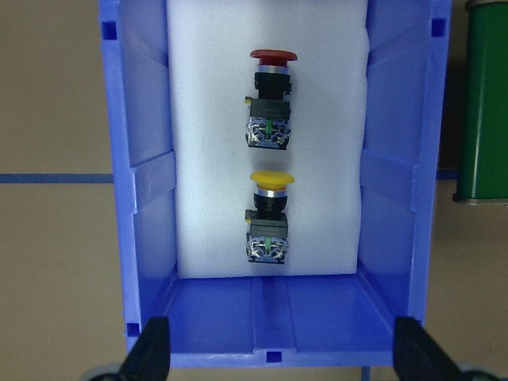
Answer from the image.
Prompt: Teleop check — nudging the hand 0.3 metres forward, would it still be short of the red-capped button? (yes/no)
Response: no

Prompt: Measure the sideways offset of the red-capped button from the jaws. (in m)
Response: left by 0.002 metres

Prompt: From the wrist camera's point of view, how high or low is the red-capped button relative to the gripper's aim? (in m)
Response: up by 0.147 metres

